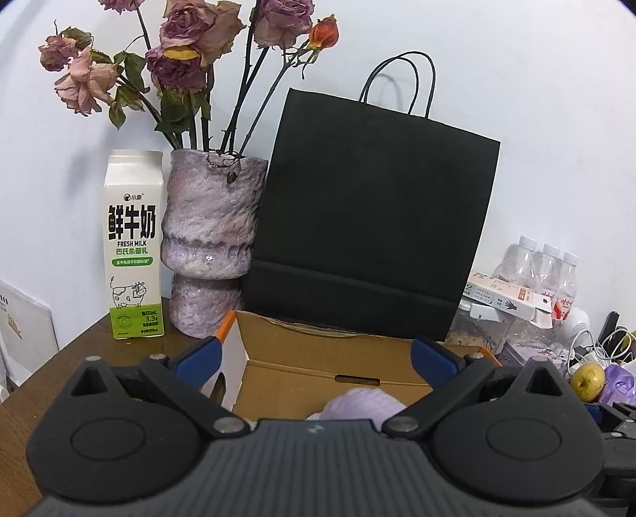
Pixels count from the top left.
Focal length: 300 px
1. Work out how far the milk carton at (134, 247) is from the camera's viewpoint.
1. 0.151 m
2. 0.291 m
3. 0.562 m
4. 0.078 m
2
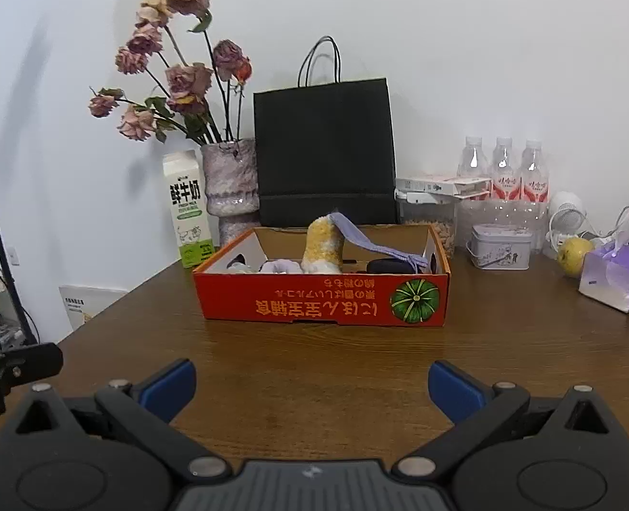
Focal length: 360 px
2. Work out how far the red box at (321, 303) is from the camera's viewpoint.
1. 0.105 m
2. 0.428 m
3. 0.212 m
2
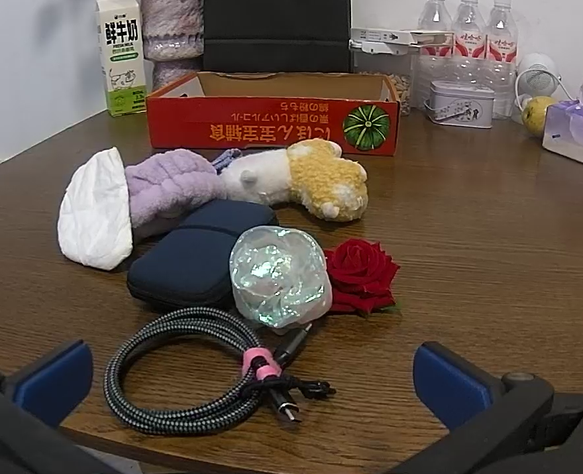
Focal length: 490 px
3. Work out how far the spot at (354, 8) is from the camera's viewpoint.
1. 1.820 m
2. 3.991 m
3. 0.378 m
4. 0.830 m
4
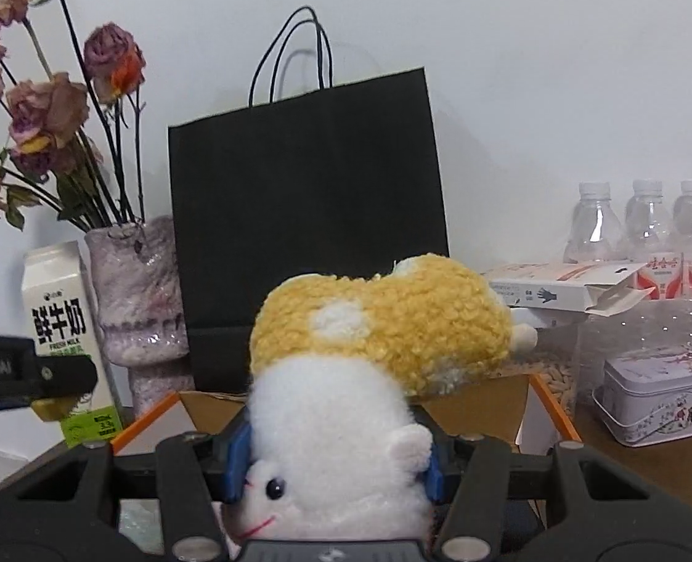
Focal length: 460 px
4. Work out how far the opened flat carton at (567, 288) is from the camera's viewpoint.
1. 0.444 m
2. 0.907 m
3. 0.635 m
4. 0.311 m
4
